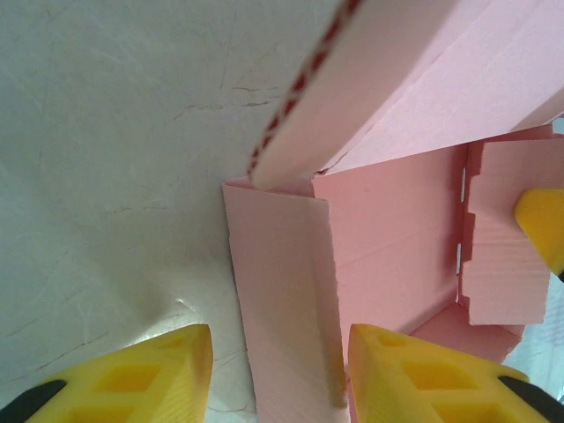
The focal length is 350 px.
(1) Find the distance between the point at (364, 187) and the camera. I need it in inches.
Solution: It's roughly 5.5 inches from the lens.
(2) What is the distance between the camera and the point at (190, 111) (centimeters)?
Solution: The point at (190, 111) sits about 9.6 centimeters away.
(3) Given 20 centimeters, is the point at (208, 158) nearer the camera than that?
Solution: yes
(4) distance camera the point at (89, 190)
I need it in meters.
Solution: 0.084 meters from the camera.
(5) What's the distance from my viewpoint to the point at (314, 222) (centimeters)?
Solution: Maybe 7.3 centimeters.
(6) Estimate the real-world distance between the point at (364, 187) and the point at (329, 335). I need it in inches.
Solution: Looks like 2.9 inches.
